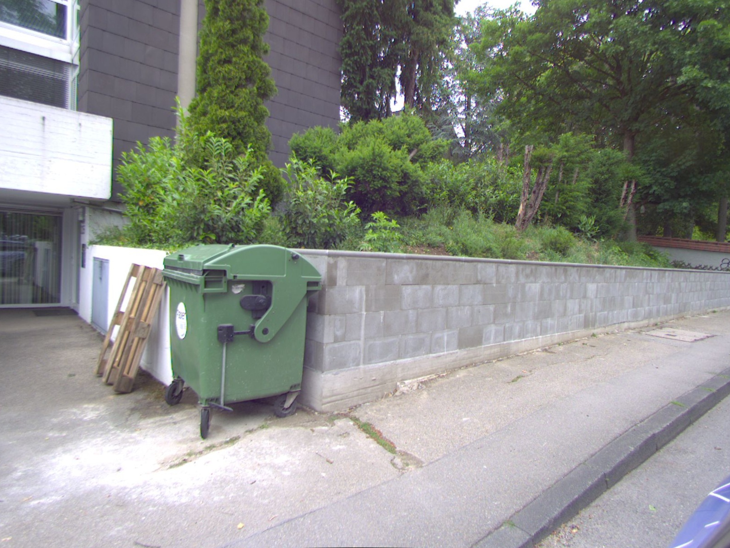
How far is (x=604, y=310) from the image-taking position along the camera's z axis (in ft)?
26.5

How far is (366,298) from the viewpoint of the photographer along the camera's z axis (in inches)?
171

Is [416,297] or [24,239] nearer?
[416,297]

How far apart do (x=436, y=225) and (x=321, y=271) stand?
5.07 m

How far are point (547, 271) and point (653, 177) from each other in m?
14.2

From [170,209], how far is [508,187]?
9759 mm

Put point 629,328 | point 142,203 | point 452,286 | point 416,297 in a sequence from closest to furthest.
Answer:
point 416,297 < point 452,286 < point 142,203 < point 629,328

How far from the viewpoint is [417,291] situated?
4.83 meters

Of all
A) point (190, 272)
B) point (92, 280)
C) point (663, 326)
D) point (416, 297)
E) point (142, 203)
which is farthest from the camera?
point (663, 326)

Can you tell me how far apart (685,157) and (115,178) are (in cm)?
1889

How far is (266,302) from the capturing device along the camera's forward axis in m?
3.50

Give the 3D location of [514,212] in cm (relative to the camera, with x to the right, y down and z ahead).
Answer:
(403, -160, 1223)

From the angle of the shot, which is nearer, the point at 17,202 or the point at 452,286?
the point at 452,286

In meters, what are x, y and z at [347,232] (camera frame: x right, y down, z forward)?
(-0.24, -0.54, 6.11)

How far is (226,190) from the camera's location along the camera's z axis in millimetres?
4837

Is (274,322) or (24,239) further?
(24,239)

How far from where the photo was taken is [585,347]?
6.80m

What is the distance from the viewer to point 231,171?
5.35 metres

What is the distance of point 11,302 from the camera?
30.3 feet

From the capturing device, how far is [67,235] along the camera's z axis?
9.64m

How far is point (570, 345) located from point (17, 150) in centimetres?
882

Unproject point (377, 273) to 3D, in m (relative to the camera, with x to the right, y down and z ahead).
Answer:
(0.12, 0.00, 4.44)

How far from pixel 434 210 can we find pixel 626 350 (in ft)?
12.5
